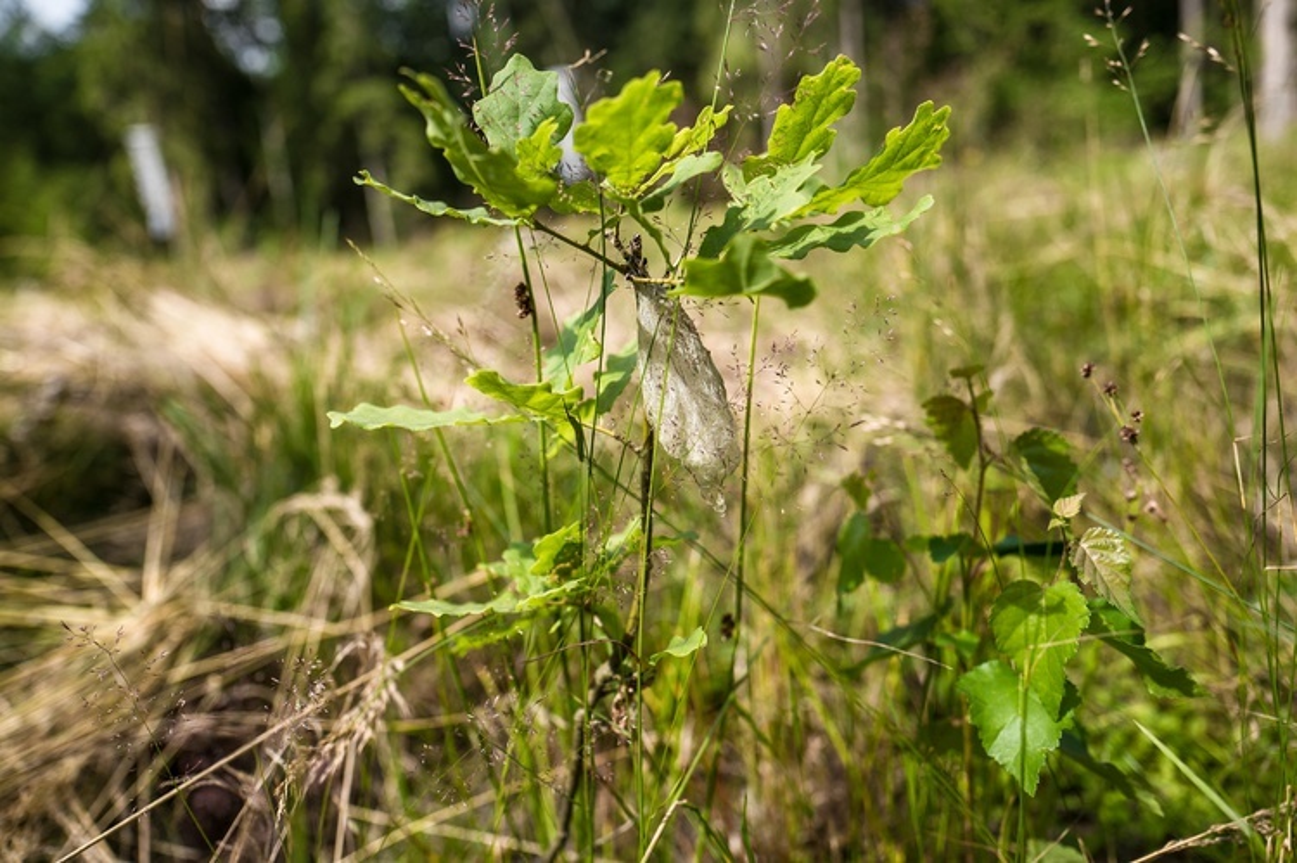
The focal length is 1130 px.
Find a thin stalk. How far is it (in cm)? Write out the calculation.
Location: (744, 478)
Edges: (730, 678), (758, 298)
Apparent span = sqrt((758 - 730)^2 + (678 - 298)^2) = 381 px
Real span: about 19.6 cm
Distance = focal length * real span / apparent span = 1130 * 19.6 / 381 = 58.1 cm
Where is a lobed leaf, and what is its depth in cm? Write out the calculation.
Location: (844, 232)
Edges: (770, 251), (931, 208)
Apparent span = sqrt((931 - 770)^2 + (251 - 208)^2) = 167 px
Real span: about 7.2 cm
Distance = focal length * real span / apparent span = 1130 * 7.2 / 167 = 48.7 cm
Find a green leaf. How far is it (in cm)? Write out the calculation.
Location: (412, 417)
Edges: (329, 417), (523, 419)
Apparent span = sqrt((523 - 329)^2 + (419 - 417)^2) = 194 px
Real span: about 8.9 cm
Distance = focal length * real span / apparent span = 1130 * 8.9 / 194 = 51.8 cm
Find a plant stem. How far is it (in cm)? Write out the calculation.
Location: (538, 377)
Edges: (521, 229), (549, 533)
Apparent span = sqrt((549 - 521)^2 + (533 - 229)^2) = 305 px
Real span: about 14.9 cm
Distance = focal length * real span / apparent span = 1130 * 14.9 / 305 = 55.2 cm
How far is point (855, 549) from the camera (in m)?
0.651
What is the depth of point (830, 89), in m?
0.482
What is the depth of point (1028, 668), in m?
0.517
